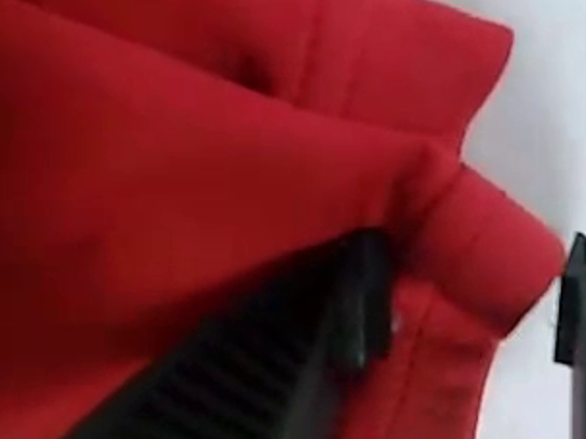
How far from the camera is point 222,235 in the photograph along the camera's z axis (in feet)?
0.432

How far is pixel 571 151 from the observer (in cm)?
12.5

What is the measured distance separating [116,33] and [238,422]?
0.191 ft

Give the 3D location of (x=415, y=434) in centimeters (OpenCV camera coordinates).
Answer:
(1.9, 3.4, 13.9)

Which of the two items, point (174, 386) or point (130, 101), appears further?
point (130, 101)

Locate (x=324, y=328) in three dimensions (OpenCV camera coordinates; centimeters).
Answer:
(0.4, 1.4, 11.4)

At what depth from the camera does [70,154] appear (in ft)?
0.412

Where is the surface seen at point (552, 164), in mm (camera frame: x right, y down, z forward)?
(38, -8, 126)

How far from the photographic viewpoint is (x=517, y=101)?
0.124 m

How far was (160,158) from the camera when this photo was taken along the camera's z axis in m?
0.126

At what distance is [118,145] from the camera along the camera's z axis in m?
0.125

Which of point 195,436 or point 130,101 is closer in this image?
point 195,436

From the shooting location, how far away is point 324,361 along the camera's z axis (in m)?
0.114

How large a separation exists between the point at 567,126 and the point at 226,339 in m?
0.058

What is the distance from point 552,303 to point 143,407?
0.067 metres

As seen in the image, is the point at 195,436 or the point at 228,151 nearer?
the point at 195,436

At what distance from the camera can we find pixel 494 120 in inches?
4.94

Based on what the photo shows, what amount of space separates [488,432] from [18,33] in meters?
0.094

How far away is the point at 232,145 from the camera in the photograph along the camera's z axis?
125 millimetres

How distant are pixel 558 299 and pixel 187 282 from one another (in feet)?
0.178

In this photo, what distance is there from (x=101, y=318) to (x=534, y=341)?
66 millimetres
